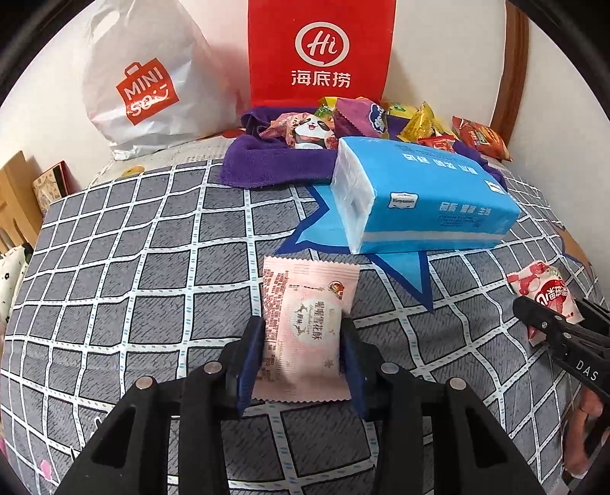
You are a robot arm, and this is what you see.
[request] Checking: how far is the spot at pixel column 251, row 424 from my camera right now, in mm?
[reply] 85 millimeters
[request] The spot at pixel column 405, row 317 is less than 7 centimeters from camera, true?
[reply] No
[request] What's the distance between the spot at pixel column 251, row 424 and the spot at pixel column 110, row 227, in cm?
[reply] 22 centimeters
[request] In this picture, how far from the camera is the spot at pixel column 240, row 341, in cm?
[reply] 9 centimeters
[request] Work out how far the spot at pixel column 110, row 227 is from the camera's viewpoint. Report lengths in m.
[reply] 0.17 meters
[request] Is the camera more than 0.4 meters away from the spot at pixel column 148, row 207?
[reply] No
